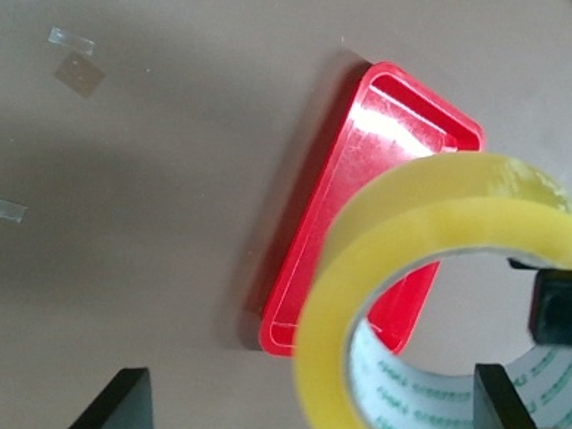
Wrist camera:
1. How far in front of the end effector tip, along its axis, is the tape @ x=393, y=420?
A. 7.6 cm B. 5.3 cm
A.
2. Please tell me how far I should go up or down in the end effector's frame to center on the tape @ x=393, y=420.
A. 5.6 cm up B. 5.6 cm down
B.
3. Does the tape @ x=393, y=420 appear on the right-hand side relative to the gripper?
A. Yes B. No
A.
